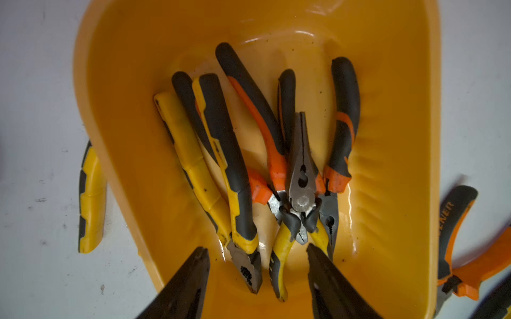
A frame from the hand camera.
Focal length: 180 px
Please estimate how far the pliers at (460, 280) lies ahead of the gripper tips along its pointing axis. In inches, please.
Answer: 1.9 inches
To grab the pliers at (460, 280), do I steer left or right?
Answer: right
